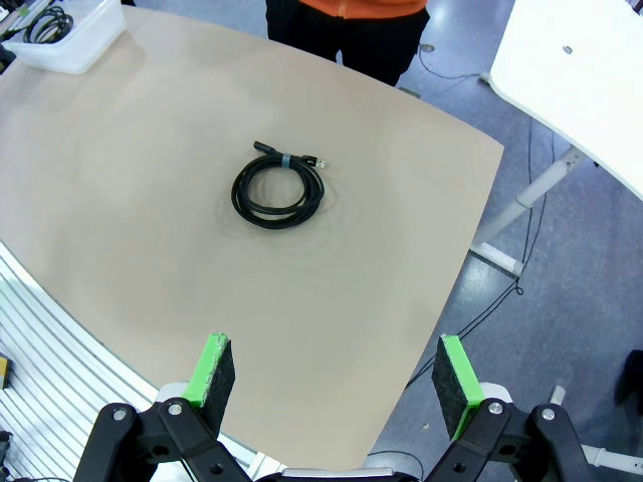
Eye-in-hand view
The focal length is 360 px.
Q: For this image, determine the depth of point column 568, row 177. Use centimetres.
A: 156.7 cm
Q: Please give distance of point column 110, row 356 from point column 543, row 331. Use centimetres.
A: 155.4 cm
Q: Tell me the distance between the camera and point column 110, row 356. Use centimetres.
A: 57.9 cm
